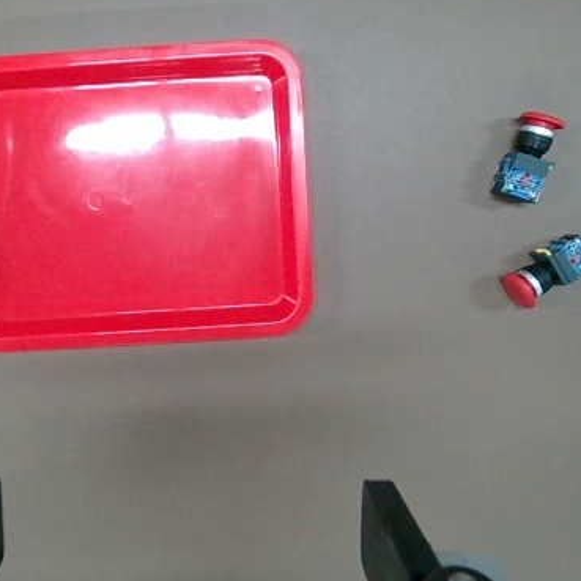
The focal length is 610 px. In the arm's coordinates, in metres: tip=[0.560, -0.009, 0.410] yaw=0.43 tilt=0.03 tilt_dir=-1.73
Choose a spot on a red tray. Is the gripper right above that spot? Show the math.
Red tray: at (125, 188)
Going straight down, the gripper lands at: (218, 280)
Offset right in the picture ≈ -0.085 m
Offset up in the picture ≈ 0.088 m
Picture right, in the arm's axes = (cos(yaw), sin(yaw)) = (cos(0.43), sin(0.43)) = (0.909, 0.417)
Picture up, in the arm's axes = (-sin(yaw), cos(yaw)) = (-0.417, 0.909)
Move = offset right * picture right + offset up * picture up = -0.085 * (0.909, 0.417) + 0.088 * (-0.417, 0.909) = (-0.114, 0.045) m
Goal = tip + move = (0.560, -0.009) + (-0.114, 0.045) = (0.446, 0.036) m
Distance to move = sqrt((-0.114)^2 + 0.045^2) = 0.123 m
Lined up (within 0.02 m)? 0.123 >= 0.02, so no
